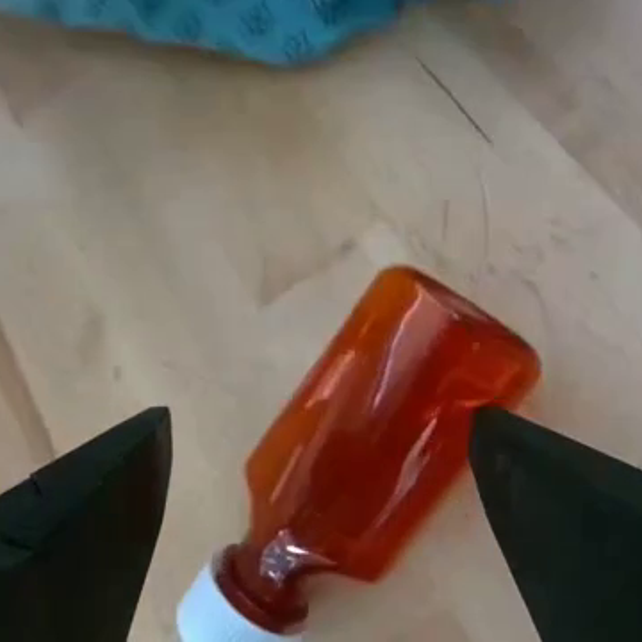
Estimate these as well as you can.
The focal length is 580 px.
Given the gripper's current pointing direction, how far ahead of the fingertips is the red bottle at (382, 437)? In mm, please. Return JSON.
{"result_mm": 17}
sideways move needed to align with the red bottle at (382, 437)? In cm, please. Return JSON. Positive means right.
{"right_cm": 1.5}
